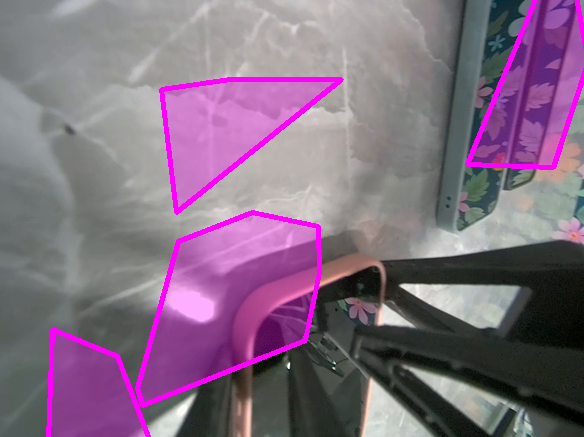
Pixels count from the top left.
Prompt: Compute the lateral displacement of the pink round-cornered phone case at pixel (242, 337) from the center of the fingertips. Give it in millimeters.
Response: Something like 5 millimeters to the left.

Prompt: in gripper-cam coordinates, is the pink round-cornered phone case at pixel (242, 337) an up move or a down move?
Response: Up, toward the pink round-cornered phone case at pixel (242, 337).

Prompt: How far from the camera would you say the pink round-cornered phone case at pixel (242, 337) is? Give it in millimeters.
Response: I'd estimate 88 millimeters.

